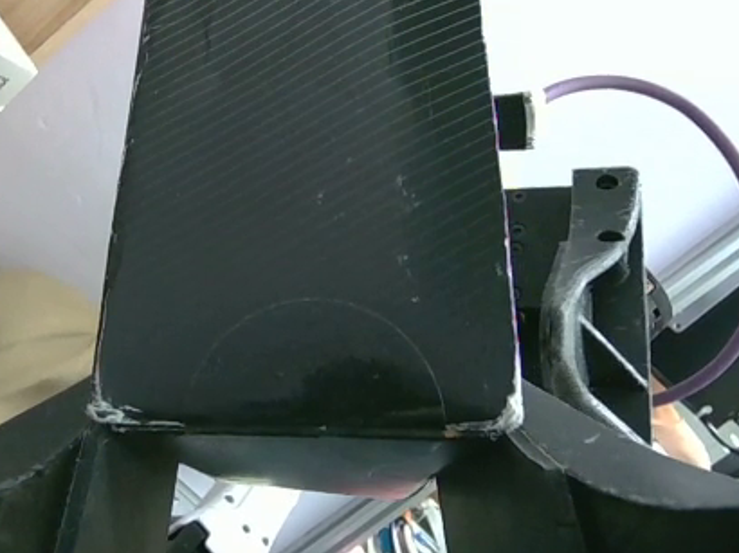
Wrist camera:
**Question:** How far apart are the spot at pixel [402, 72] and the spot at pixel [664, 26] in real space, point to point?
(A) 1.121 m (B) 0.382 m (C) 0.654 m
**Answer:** C

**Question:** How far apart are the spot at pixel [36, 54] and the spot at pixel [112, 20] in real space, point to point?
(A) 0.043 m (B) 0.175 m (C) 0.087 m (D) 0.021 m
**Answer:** B

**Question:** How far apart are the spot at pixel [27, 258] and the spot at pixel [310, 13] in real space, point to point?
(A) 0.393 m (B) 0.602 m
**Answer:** B

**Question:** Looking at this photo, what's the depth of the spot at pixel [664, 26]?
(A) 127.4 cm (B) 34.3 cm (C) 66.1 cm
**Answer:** C

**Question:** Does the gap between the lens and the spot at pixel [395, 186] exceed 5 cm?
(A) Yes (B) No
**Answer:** A

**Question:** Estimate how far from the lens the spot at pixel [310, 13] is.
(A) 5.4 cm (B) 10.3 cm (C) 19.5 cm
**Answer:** B

